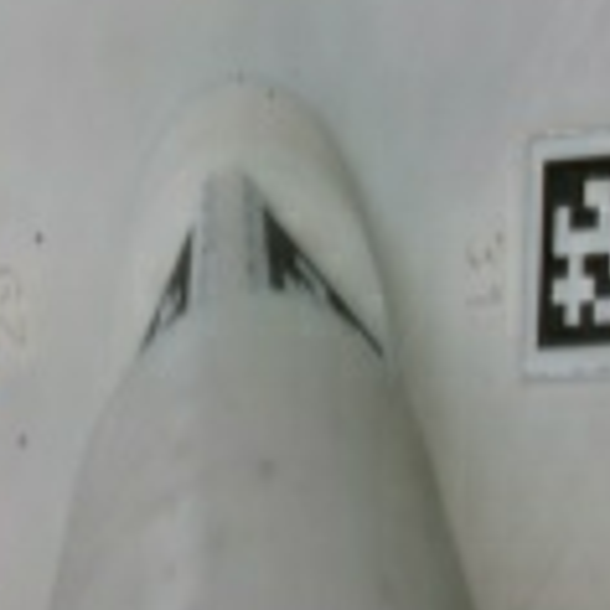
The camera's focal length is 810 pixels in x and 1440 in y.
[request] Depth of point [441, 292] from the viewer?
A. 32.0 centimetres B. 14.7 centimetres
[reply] B
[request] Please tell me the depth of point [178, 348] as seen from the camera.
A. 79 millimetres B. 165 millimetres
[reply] A
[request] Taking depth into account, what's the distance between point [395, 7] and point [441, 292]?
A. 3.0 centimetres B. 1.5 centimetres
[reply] A
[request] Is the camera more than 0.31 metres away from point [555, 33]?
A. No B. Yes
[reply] A
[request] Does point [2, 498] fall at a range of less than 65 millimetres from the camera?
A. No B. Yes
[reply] A
